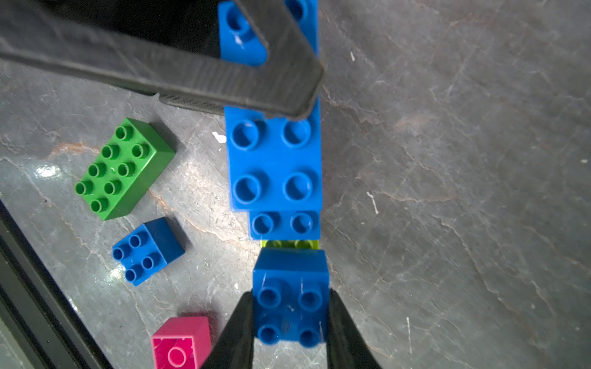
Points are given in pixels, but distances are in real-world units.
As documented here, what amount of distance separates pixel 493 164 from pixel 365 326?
13.0 cm

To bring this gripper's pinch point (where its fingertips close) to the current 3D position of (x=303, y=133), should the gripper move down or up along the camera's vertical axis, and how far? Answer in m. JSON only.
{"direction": "up", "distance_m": 0.065}

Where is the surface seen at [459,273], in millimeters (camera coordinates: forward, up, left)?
(136, -55, -111)

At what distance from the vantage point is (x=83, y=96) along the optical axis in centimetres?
16.4

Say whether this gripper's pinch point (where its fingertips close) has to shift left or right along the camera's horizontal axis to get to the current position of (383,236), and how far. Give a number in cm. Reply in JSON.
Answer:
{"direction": "right", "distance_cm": 6.3}

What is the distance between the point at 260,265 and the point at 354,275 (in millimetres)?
86

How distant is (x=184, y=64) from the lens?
0.174ft

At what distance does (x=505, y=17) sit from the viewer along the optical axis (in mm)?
125

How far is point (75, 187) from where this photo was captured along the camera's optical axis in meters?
0.144

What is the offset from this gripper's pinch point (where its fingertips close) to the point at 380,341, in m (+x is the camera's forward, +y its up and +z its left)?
(0.050, -0.052, -0.062)

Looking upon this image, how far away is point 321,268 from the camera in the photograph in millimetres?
86

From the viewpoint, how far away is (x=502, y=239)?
0.431 ft

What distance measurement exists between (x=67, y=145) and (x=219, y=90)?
0.652 ft

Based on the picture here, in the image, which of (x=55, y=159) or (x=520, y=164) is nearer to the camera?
(x=520, y=164)

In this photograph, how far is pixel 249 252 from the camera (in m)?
0.153

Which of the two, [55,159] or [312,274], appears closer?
[312,274]

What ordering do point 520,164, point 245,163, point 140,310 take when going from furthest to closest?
point 140,310
point 520,164
point 245,163

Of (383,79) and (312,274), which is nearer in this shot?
(312,274)

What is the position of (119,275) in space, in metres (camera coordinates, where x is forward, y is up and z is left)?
(0.169, -0.069, 0.139)

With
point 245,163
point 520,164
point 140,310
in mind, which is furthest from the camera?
point 140,310

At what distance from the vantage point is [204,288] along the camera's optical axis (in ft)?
0.525

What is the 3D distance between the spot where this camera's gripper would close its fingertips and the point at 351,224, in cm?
6.8

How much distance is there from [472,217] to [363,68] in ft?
0.375

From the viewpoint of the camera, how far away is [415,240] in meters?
0.138

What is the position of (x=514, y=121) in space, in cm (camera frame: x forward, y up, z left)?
(12.7, 3.6, -13.8)

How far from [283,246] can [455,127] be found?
0.421 feet

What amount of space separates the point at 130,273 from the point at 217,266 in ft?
0.189
